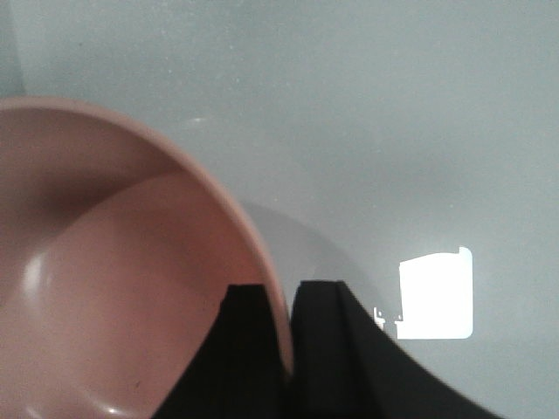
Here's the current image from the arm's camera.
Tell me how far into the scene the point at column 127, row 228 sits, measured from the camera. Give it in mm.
148 millimeters
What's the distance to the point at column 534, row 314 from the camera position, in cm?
16.9 centimeters
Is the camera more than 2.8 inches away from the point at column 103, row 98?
yes
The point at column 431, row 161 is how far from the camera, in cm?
16.7 centimeters
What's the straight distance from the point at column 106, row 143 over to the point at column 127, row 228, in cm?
3.2 centimeters
